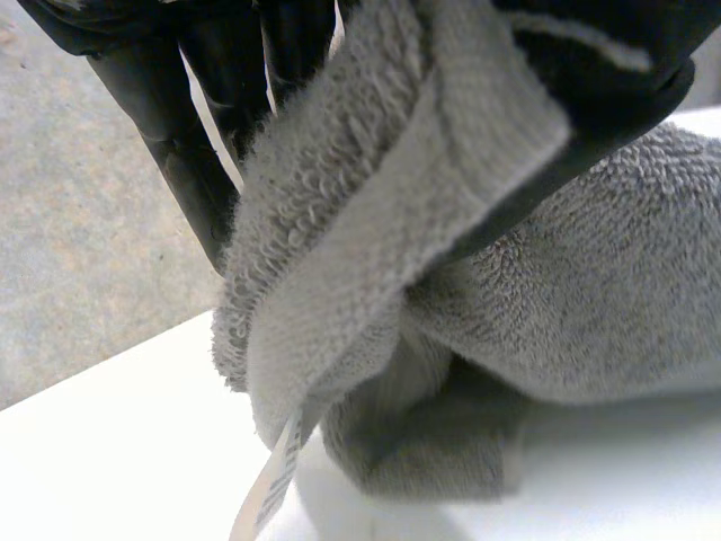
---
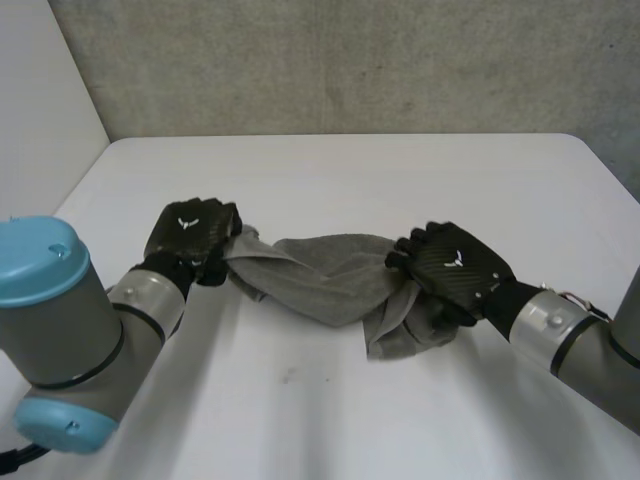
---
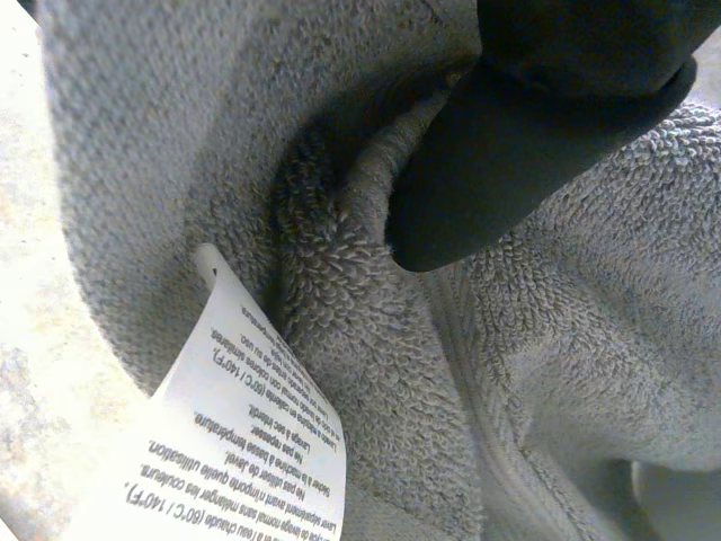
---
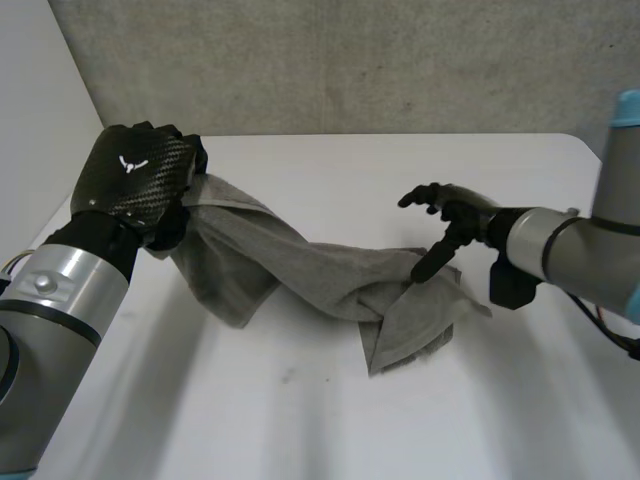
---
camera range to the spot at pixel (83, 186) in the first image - 57.3 cm
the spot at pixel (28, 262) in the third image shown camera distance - 61.6 cm
